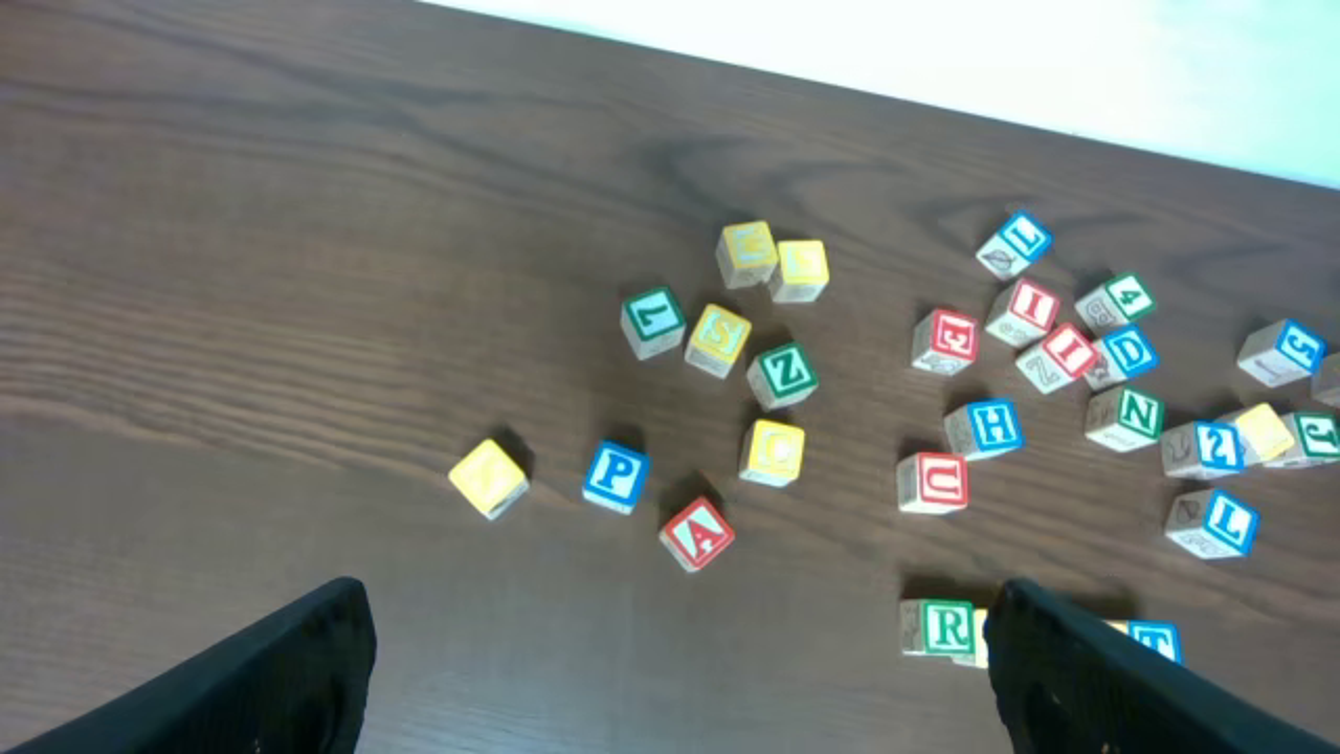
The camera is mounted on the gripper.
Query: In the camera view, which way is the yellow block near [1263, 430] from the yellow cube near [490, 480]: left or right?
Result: right
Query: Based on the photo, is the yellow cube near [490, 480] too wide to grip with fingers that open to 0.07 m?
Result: nope
